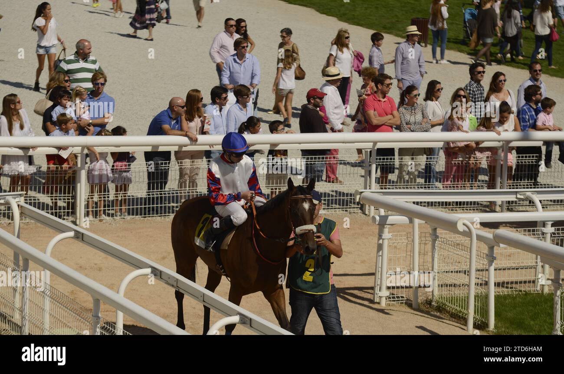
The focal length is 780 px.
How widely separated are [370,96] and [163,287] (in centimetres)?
456

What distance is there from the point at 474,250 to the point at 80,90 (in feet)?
19.2

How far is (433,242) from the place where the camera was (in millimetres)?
7773

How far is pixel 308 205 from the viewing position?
5.62 meters

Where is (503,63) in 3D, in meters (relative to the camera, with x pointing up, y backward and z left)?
(3.31, -21.03, -5.94)

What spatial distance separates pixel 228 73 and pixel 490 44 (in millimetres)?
10020

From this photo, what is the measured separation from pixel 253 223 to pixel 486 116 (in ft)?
19.6

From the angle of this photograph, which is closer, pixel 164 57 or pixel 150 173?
pixel 150 173

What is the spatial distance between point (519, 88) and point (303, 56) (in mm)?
7336

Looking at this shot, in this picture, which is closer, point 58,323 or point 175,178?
point 58,323

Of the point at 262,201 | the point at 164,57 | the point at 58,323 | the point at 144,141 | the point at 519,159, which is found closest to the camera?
the point at 58,323

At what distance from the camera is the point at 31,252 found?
200 inches

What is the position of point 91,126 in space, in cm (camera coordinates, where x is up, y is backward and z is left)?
(79, -1021, 248)

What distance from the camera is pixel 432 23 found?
19094 mm

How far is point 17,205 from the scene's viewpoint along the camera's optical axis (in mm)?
6832

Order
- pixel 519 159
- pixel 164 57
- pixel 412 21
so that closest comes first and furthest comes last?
1. pixel 519 159
2. pixel 164 57
3. pixel 412 21

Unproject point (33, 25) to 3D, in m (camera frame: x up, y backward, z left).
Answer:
(3.05, -14.81, 4.70)

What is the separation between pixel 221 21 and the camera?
21781 millimetres

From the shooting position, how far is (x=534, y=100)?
1195 centimetres

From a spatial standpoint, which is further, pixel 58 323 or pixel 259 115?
pixel 259 115

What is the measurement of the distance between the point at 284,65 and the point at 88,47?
3.49m

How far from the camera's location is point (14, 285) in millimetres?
5738

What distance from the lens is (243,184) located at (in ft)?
22.5
